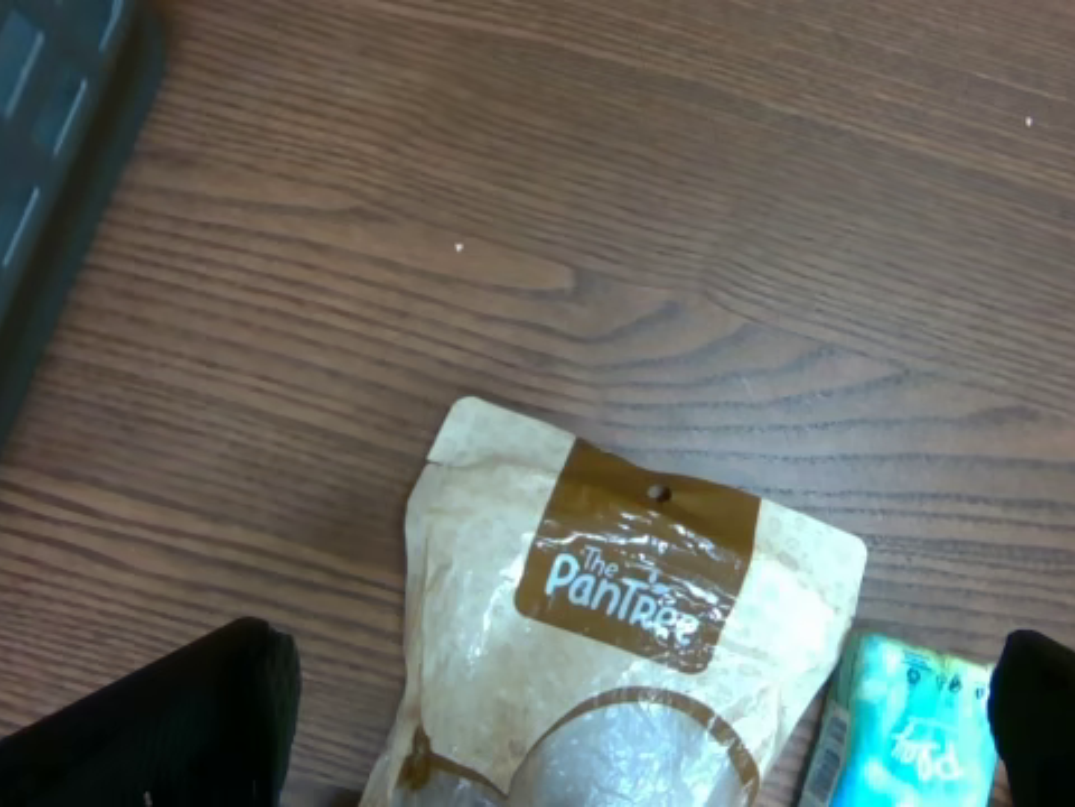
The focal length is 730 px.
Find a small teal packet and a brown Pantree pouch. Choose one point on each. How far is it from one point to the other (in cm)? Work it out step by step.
Small teal packet: at (908, 754), depth ≈ 23.0 cm
Brown Pantree pouch: at (632, 597), depth ≈ 23.0 cm
Difference in the image plane ≈ 10.1 cm
Depth difference = 23.0 − 23.0 = 0.0 cm
Straight-line distance = √(difference in the image plane² + depth difference²) = √(10.1² + 0.0²) = 10.1 cm
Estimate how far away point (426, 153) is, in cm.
27.4
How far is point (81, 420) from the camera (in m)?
0.246
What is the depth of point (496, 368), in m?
0.264
